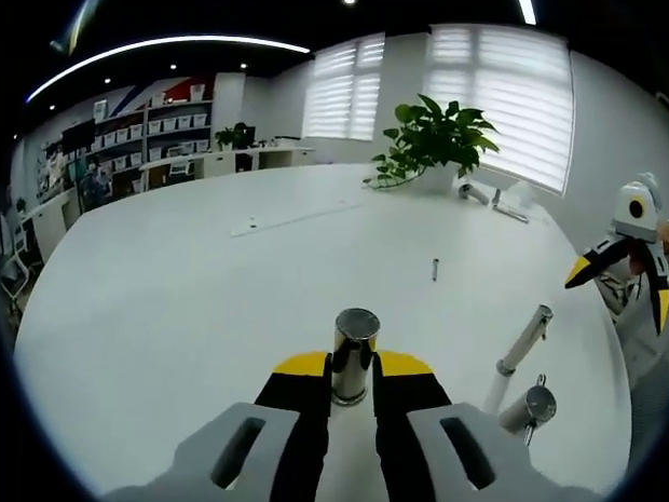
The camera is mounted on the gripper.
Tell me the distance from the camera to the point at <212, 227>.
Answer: 34 centimeters.
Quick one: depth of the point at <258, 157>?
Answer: 352 centimeters.
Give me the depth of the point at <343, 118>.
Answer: 301 centimeters.
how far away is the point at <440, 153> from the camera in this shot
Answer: 64 centimeters.
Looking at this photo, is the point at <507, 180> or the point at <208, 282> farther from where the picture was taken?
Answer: The point at <507, 180>.
